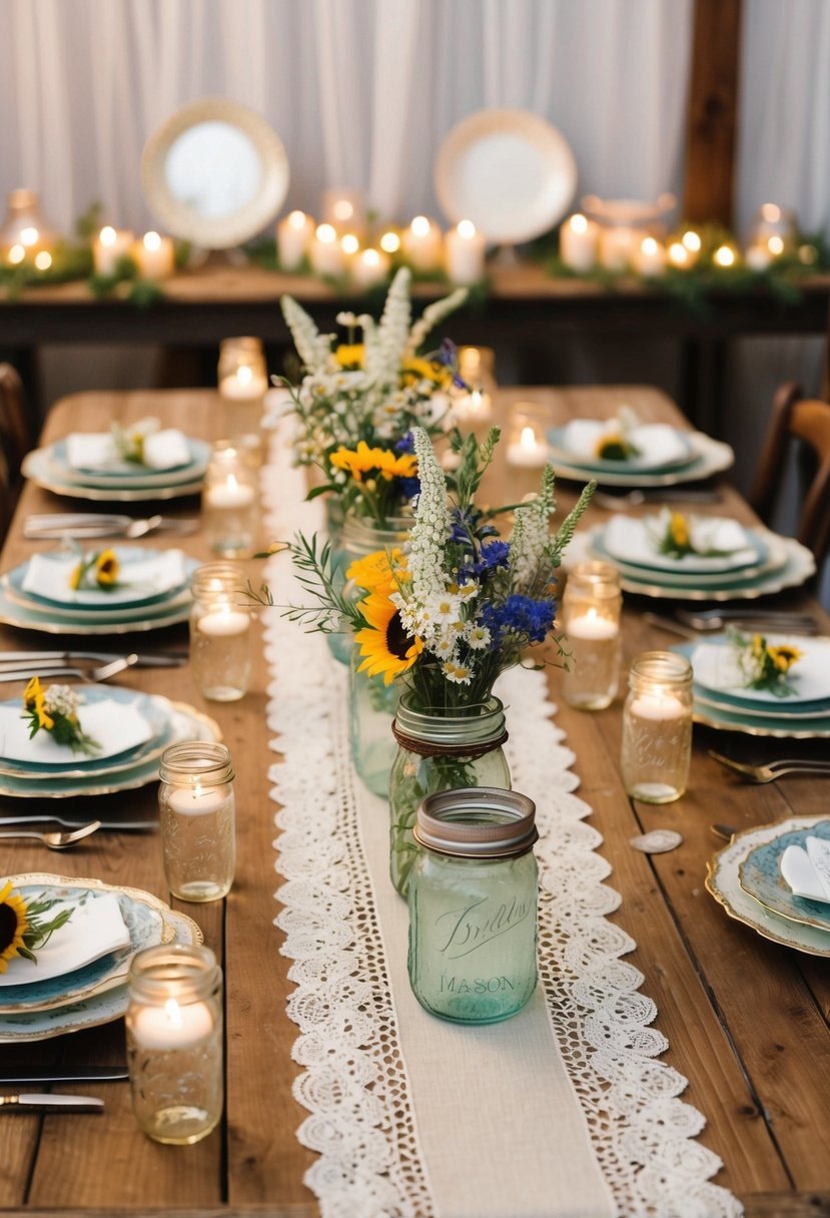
Question: The stacked plate at (695, 571) and the vintage china plate at (74, 490): which is the larger item?
Answer: stacked plate

Question: How long is the wildflower bouquet at (371, 400) from one end to the other (feet)?
Answer: 0.9

